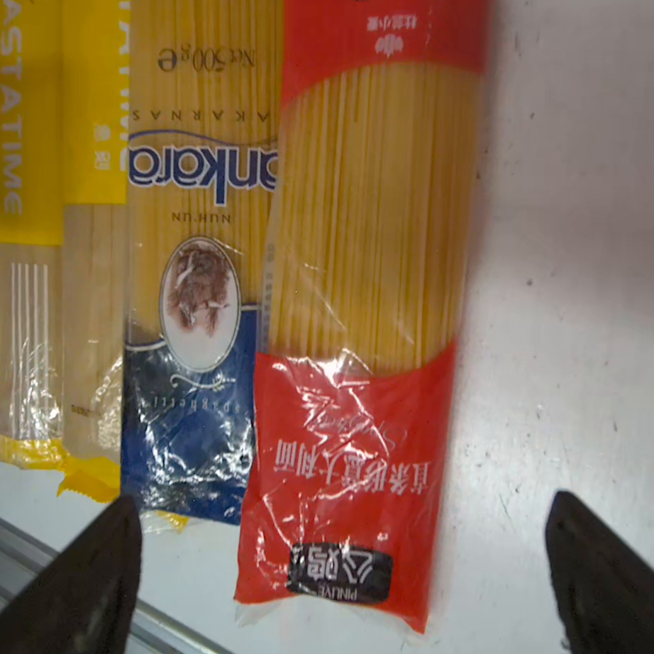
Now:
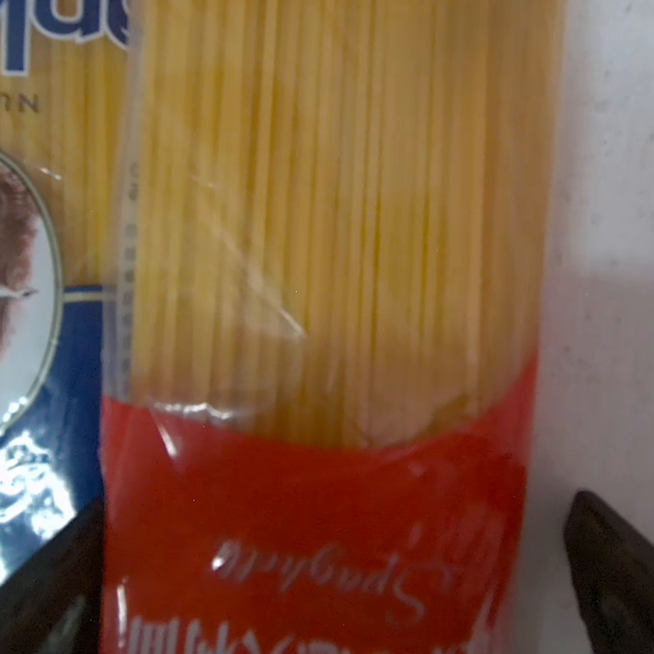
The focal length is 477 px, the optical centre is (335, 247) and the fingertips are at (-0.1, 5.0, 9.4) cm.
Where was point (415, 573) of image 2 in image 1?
[396, 429]
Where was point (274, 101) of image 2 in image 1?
[337, 218]
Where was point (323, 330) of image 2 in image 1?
[354, 326]
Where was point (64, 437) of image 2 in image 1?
[241, 371]
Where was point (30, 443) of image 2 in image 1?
[226, 373]
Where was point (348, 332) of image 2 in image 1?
[366, 328]
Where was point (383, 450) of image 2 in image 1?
[382, 377]
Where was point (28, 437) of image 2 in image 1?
[225, 370]
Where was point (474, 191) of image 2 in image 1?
[421, 268]
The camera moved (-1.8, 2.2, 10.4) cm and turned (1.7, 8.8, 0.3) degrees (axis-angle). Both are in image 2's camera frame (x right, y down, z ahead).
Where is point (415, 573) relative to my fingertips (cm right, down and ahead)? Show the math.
Same point in image 1: (396, 429)
Lens distortion: small
With the camera's turn undone = (396, 429) rotated by (-1.7, -8.8, -0.3) degrees = (324, 444)
Disparity in y = 444 - 573 = -129 px
Pixels from centre = 444 - 247 = 197 px
Depth = (focal length × move down - pixels from centre × move ahead) / disparity = (477 × 2.2 - 197 × 10.4) / (-129) = (1049.4 - 2048.8) / (-129) = -999.4 / (-129) = 7.7 cm
Right of the camera ≈ 1.3 cm
Down from the camera ≈ 5.0 cm
Offset = (right, down, depth) - fingertips = (1.3, 5.0, 7.7) - (-0.1, 5.0, 9.4) = (1.4, 0.0, -1.7) cm
Between the fingers? yes
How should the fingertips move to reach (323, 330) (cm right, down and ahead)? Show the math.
Same point in image 1: (354, 326)
Lens distortion: small
With the camera's turn undone = (354, 326) rotated by (-1.7, -8.8, -0.3) degrees = (281, 341)
Disparity in x = 281 - 323 = -42 px
Pixels from centre = 281 - 335 = -54 px
Depth = (focal length × move right - pixels from centre × move ahead) / disparity = (477 × (-1.8) - (-54) × 10.4) / (-42) = (-858.6 - (-561.6)) / (-42) = -297 / (-42) = 7.1 cm
Right of the camera = (x - centre x) × depth / focal length = (323 - 335) × 7.1 / 477 = -0.2 cm
Down from the camera = (y - centre y) × depth / focal length = (330 - 247) × 7.1 / 477 = 1.2 cm
Offset = (right, down, depth) - fingertips = (-0.2, 1.2, 7.1) - (-0.1, 5.0, 9.4) = (-0.1, -3.8, -2.3) cm
Between the fingers? no
